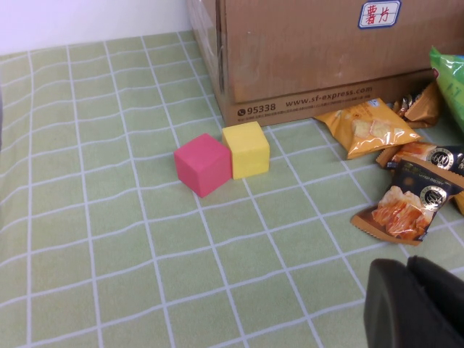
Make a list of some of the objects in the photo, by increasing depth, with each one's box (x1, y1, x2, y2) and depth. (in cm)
1. brown snack packet: [351, 157, 464, 245], 37.2 cm
2. pink cube: [174, 133, 232, 198], 38.7 cm
3. green snack bag: [430, 48, 464, 132], 38.8 cm
4. brown snack packet: [376, 141, 464, 176], 39.2 cm
5. yellow cube: [223, 122, 270, 179], 40.1 cm
6. cardboard box: [187, 0, 464, 125], 40.6 cm
7. orange snack packet: [315, 99, 420, 160], 42.9 cm
8. brown snack packet: [393, 81, 443, 128], 44.9 cm

